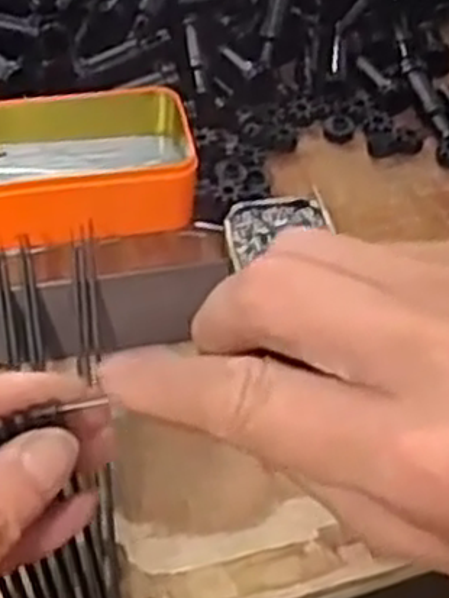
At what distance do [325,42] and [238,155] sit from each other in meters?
0.13

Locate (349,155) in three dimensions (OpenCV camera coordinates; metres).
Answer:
(0.077, -0.089, 0.630)

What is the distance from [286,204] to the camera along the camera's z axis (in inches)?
22.67

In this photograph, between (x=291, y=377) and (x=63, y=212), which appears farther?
(x=63, y=212)

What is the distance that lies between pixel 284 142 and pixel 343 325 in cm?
41.9

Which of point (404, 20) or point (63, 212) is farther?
point (404, 20)

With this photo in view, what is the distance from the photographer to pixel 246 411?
221mm

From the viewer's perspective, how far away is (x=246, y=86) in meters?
0.63

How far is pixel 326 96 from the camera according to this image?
25.52 inches

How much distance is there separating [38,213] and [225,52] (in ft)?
0.56

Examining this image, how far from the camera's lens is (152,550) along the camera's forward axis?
45.8 cm

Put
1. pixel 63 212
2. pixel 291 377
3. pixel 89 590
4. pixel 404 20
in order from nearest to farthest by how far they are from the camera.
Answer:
1. pixel 291 377
2. pixel 89 590
3. pixel 63 212
4. pixel 404 20

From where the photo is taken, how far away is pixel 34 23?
632mm

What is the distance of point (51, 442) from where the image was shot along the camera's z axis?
0.25 m

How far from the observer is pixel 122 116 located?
0.61 m

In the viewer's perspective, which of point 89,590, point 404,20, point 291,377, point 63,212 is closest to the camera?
point 291,377

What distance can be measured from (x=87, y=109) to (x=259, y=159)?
0.355 ft

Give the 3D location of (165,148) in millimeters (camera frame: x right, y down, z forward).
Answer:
(-36, -91, 611)

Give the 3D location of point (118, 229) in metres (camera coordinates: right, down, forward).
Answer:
(-0.060, -0.040, 0.575)

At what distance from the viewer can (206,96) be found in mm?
619

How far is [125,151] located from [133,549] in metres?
0.25

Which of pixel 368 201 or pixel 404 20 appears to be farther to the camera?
pixel 404 20

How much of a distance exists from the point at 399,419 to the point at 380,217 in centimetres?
39.8
